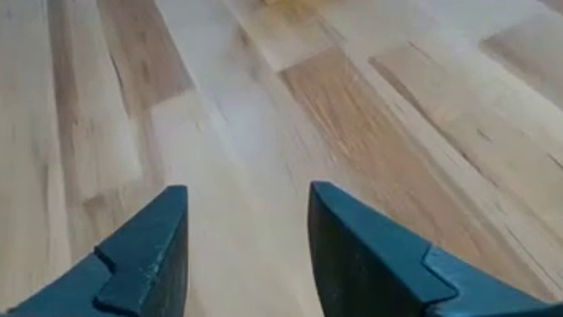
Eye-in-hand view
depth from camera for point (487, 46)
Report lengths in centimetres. approx. 26.9 centimetres
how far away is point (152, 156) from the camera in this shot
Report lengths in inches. approx. 10.6 inches
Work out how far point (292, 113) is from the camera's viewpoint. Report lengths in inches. approx. 10.5 inches
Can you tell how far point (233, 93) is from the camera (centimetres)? approx. 28.8 centimetres
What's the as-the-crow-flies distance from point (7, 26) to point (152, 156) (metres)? approx. 0.251 metres
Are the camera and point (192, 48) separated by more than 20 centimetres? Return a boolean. true
